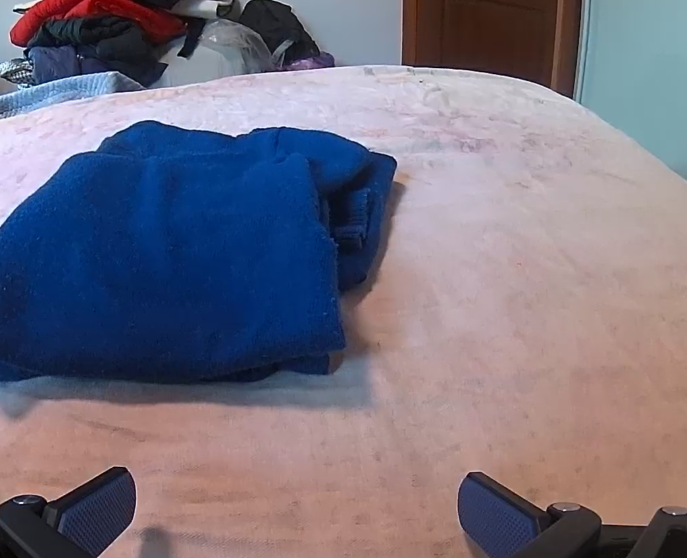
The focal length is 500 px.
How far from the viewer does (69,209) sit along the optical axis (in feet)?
0.753

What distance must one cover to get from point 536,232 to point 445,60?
2.260m

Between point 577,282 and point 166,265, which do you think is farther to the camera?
point 577,282

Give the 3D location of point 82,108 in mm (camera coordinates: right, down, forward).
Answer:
(-399, -283, 681)

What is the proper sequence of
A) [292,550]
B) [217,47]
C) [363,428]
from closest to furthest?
1. [292,550]
2. [363,428]
3. [217,47]

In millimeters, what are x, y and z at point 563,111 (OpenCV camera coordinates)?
(288, -226, 588)

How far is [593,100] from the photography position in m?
1.181

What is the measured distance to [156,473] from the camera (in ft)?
0.521

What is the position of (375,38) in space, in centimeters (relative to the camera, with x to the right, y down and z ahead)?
(16.9, -117.8, 224.0)

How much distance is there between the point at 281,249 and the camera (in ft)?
0.673

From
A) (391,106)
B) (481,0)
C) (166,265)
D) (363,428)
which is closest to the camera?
(363,428)

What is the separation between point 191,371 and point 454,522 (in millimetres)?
113

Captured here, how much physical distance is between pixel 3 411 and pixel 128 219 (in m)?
0.111

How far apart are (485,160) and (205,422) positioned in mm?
331

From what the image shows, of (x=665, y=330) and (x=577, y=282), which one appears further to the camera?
(x=577, y=282)

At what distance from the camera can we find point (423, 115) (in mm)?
533

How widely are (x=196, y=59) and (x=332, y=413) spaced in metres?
1.927

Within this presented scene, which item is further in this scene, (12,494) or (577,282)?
(577,282)

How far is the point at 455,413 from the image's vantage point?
182 mm

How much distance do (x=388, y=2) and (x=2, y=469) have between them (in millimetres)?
2468

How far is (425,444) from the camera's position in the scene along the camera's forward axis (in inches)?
6.71

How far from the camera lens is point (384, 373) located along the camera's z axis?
0.200 meters

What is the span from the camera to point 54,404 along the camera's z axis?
0.184 m
